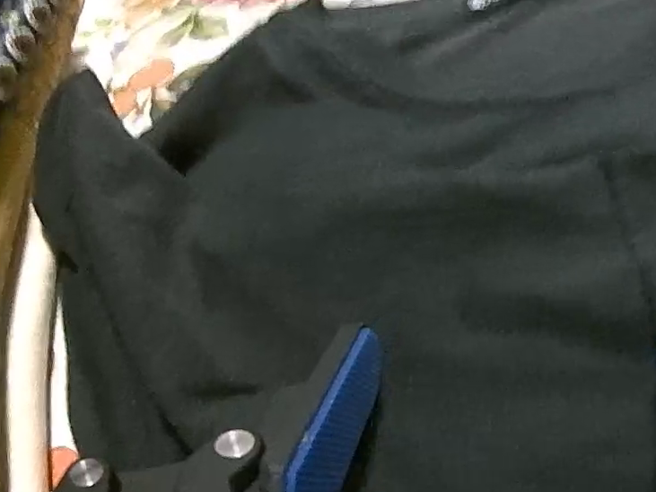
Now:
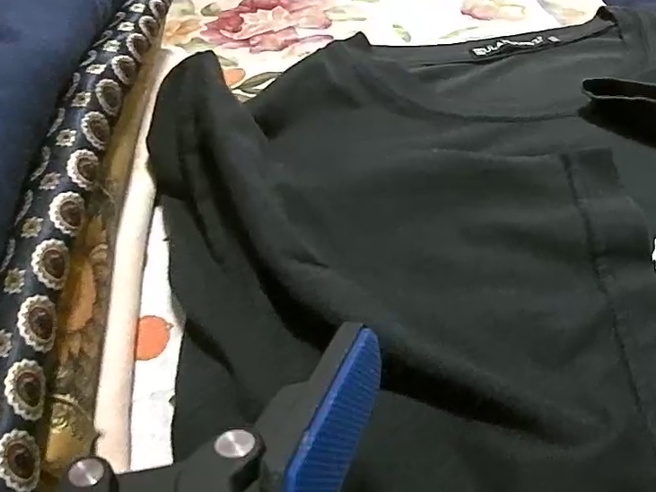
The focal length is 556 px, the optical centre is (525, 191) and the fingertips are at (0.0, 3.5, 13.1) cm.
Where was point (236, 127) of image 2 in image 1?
[113, 183]
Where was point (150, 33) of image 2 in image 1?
[23, 52]
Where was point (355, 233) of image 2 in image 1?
[312, 300]
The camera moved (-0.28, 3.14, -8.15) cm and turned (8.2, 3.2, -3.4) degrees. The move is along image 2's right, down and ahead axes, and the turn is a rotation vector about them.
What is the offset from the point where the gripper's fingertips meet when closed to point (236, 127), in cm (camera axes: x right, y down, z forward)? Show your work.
Match in image 1: (113, 183)
Lens distortion: too large to triangulate
Estimated depth ≈ 19.8 cm
Right of the camera ≈ -11.4 cm
Down from the camera ≈ -2.5 cm
Offset = (right, down, depth) - fingertips = (-11.4, -2.5, 19.8) - (0.0, 3.5, 13.1) = (-11.4, -6.0, 6.7) cm
Between the fingers? no
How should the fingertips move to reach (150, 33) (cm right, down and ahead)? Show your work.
Match in image 1: (23, 52)
Lens distortion: too large to triangulate
Estimated depth ≈ 20.8 cm
Right of the camera ≈ -17.5 cm
Down from the camera ≈ -7.4 cm
Offset = (right, down, depth) - fingertips = (-17.5, -7.4, 20.8) - (0.0, 3.5, 13.1) = (-17.5, -10.9, 7.7) cm
Between the fingers? no
